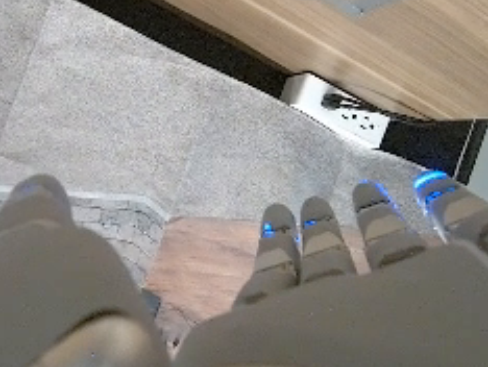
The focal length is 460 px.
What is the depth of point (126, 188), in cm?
59.5
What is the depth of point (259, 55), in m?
0.650
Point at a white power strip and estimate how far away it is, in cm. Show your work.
Position in the image: (359, 126)
Edges: (287, 85), (382, 133)
Apparent size = sqrt((382 - 287)^2 + (133 - 85)^2) = 106 px
True size ≈ 14.6 cm
Depth = focal length * true size / apparent size = 460 * 14.6 / 106 = 63.4 cm
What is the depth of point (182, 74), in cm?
59.9
